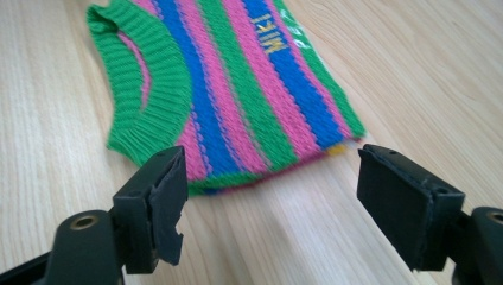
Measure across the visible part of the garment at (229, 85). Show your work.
True size ≈ 12.6 cm
Opposite edges: (114, 104), (325, 70)
Size in pixels = √((325 - 114)² + (104 - 70)²) = 214 px
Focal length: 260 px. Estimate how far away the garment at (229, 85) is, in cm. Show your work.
Depth = focal length · true size / size in pixels = 260 · 12.6 / 214 = 15.3 cm
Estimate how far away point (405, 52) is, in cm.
22.5
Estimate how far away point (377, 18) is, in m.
0.241
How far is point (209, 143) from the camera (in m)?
0.135
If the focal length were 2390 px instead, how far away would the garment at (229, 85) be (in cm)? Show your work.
Depth = focal length · true size / size in pixels = 2390 · 12.6 / 214 = 140.7 cm
